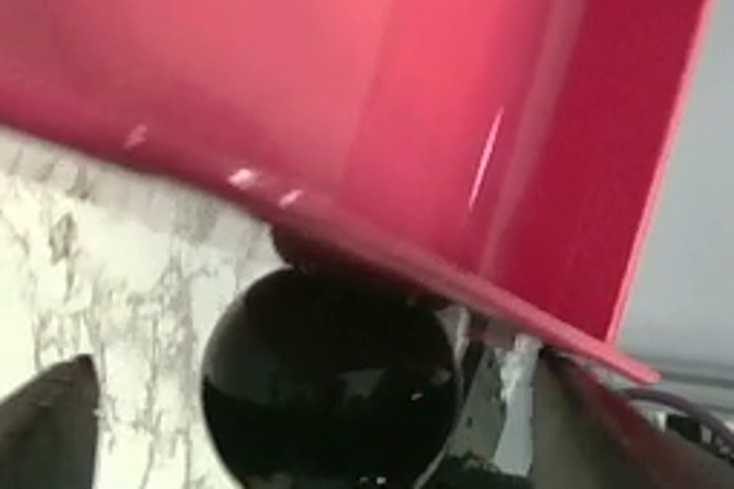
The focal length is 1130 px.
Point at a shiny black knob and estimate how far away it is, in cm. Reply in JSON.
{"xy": [329, 384], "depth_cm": 15.9}
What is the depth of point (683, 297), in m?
0.830
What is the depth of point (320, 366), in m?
0.160
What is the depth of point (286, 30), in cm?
16.3
